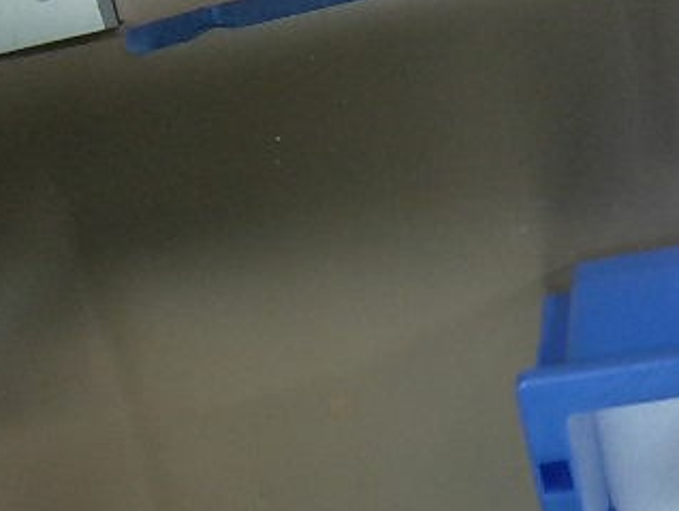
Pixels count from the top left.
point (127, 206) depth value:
42 centimetres
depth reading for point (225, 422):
44 centimetres
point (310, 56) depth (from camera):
38 centimetres
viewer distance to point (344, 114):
39 centimetres
